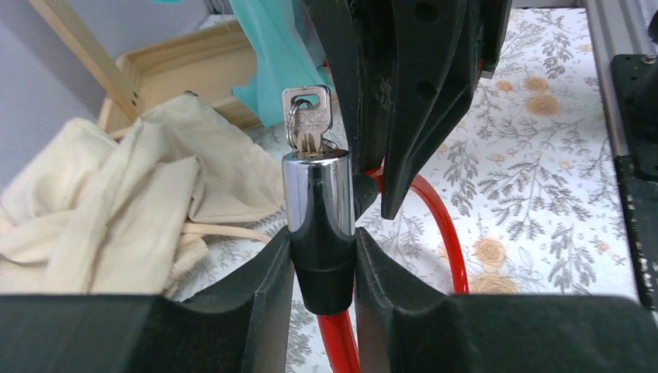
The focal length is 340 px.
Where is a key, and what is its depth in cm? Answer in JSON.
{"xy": [309, 120], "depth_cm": 11.7}
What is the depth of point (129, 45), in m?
0.600
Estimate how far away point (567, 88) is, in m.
0.424
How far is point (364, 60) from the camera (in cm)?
13.2
